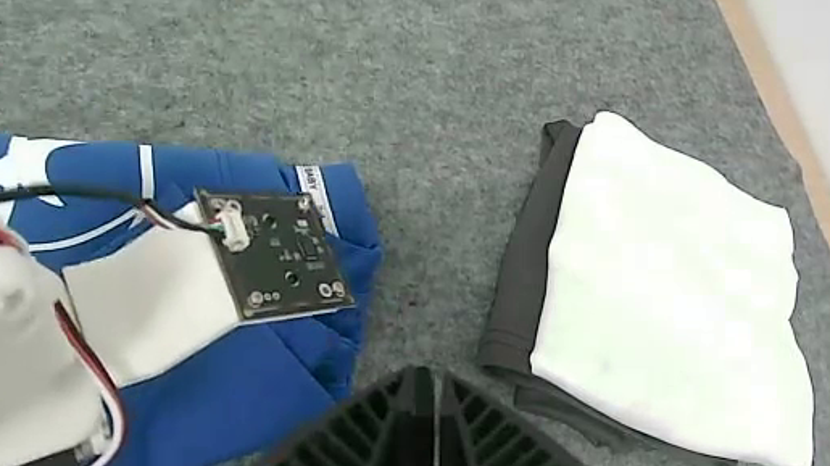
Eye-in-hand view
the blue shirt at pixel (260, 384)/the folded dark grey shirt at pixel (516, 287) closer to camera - The blue shirt.
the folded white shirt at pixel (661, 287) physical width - 13.8 cm.
